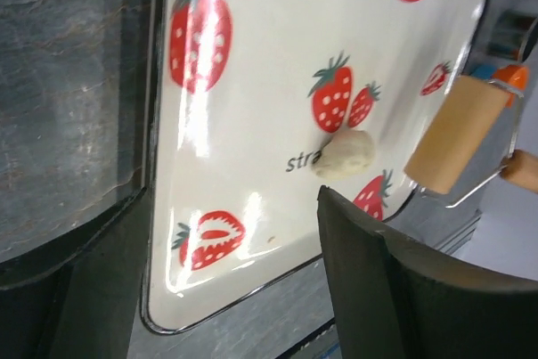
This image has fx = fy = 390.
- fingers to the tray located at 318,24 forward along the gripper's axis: 13.4 cm
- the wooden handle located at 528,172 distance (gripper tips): 28.6 cm
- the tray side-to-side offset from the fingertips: Right by 5.2 cm
